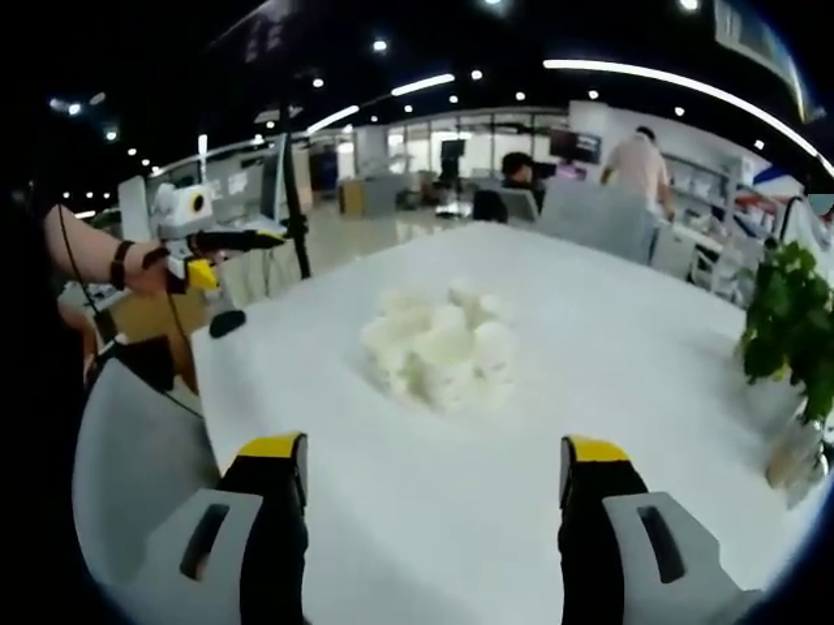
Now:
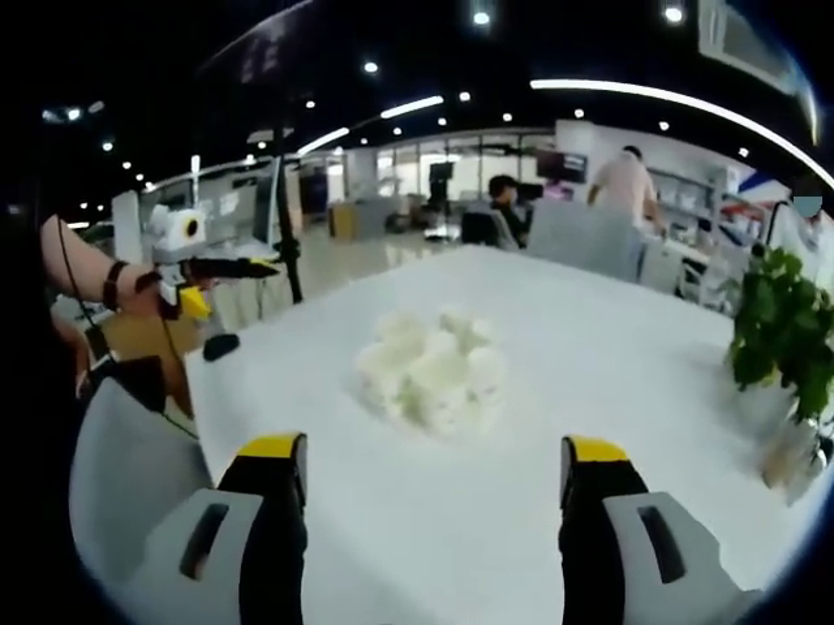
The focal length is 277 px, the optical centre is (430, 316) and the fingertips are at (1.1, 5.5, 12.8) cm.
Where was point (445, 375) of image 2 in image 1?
[451, 350]
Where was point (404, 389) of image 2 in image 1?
[409, 364]
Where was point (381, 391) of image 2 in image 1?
[385, 366]
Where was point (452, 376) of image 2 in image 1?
[459, 351]
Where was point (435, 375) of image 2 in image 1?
[441, 350]
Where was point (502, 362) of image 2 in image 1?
[511, 339]
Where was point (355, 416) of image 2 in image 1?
[359, 392]
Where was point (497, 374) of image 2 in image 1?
[505, 351]
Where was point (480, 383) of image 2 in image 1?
[487, 359]
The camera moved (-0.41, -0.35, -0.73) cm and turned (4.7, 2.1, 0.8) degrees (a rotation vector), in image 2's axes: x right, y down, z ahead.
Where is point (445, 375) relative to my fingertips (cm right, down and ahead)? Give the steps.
In image 1: (451, 350)
Lens distortion: small
Corrected for the turn = (451, 350) rotated by (-4.7, -2.1, -0.8) degrees = (442, 373)
Shift in x = 442 − 445 = -3 px, too small to triangulate
Depth ≈ 31.4 cm
Right of the camera = (x − centre x) × depth / focal length = (445 − 430) × 31.4 / 277 = 1.7 cm
Down from the camera = (y − centre y) × depth / focal length = (375 − 316) × 31.4 / 277 = 6.7 cm
From the fingertips = (right, down, depth) − fingertips = (1.7, 6.7, 31.4) − (1.1, 5.5, 12.8) = (0.6, 1.2, 18.6) cm
Would the fingertips close on that exact spot? no
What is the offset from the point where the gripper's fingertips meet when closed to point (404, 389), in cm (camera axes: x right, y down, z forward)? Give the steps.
In image 1: (409, 364)
Lens distortion: small
Corrected for the turn = (409, 364) rotated by (-4.7, -2.1, -0.8) degrees = (399, 388)
Shift in x = 399 − 404 = -5 px, too small to triangulate
Depth ≈ 32.3 cm
Right of the camera ≈ -3.1 cm
Down from the camera ≈ 8.8 cm
From the fingertips = (right, down, depth) − fingertips = (-3.1, 8.8, 32.3) − (1.1, 5.5, 12.8) = (-4.2, 3.3, 19.5) cm
Would the fingertips close on that exact spot? no
